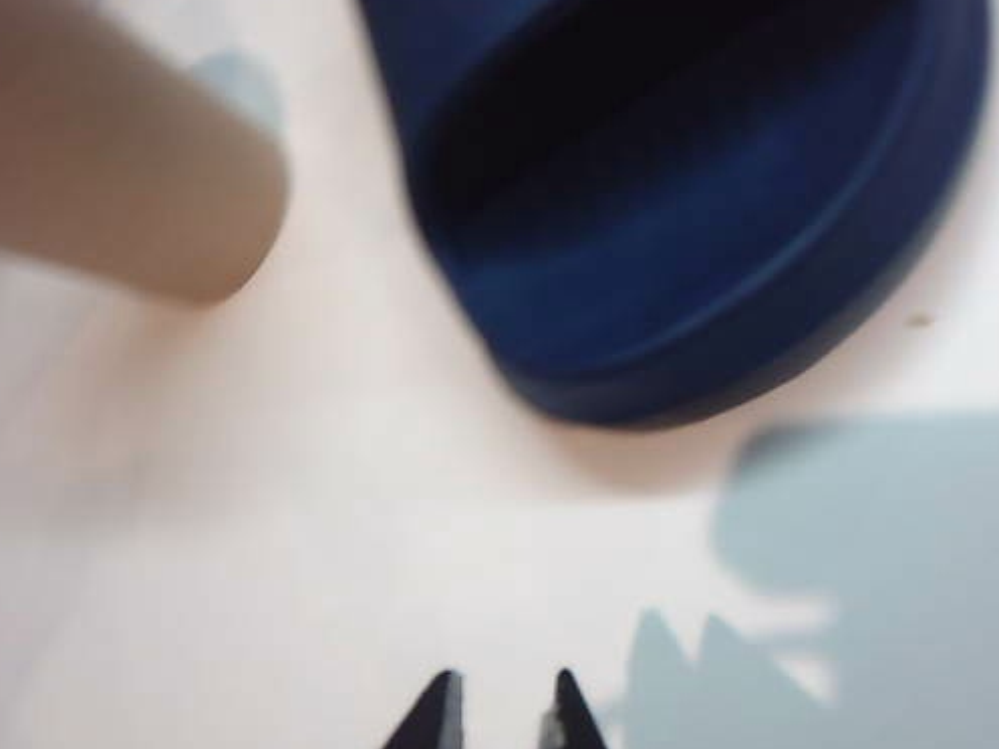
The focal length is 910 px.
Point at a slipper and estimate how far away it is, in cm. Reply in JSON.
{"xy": [685, 77], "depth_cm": 16.5}
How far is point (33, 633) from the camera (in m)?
0.250
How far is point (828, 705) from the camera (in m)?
0.140
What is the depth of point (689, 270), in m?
0.145
